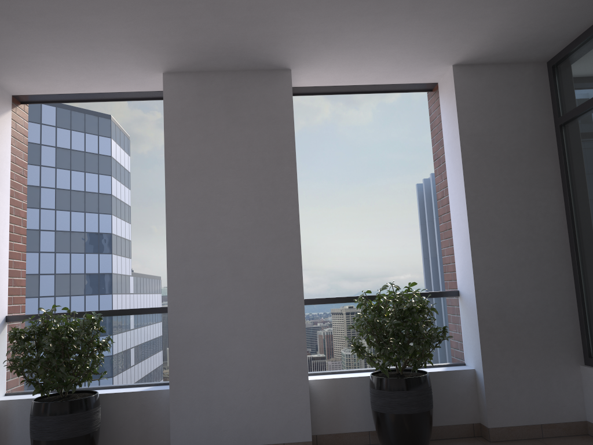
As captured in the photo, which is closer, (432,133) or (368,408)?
(368,408)

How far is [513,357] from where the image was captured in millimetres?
3844

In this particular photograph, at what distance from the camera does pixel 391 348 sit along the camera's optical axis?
140 inches

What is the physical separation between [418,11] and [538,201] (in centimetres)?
179

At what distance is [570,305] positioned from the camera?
392cm

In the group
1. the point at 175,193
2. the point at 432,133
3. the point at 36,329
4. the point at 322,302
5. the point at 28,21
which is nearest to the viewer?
the point at 28,21

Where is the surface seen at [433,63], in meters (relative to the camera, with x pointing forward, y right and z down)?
(4.08, 1.09, -1.26)

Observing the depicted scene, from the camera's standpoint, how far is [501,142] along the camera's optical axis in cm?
407

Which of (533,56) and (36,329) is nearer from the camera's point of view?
(36,329)

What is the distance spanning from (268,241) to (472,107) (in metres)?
1.94

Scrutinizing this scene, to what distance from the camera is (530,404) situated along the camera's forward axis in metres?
3.80

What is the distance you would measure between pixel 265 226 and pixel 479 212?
1.66m

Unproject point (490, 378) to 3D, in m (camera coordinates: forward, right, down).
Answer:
(3.81, 1.44, 1.16)

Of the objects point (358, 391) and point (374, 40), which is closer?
point (374, 40)

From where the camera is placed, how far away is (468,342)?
13.3 feet

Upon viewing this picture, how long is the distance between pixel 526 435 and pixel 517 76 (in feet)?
9.10

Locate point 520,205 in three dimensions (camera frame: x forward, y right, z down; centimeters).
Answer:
(401, 175, -13)

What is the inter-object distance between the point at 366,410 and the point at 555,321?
5.20ft

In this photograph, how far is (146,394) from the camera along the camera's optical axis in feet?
12.5

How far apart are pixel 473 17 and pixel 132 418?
369 cm

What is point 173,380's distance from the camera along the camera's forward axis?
3.68 meters

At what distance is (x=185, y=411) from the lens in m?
3.66

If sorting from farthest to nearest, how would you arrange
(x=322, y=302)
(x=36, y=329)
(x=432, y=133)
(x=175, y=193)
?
(x=432, y=133) → (x=322, y=302) → (x=175, y=193) → (x=36, y=329)
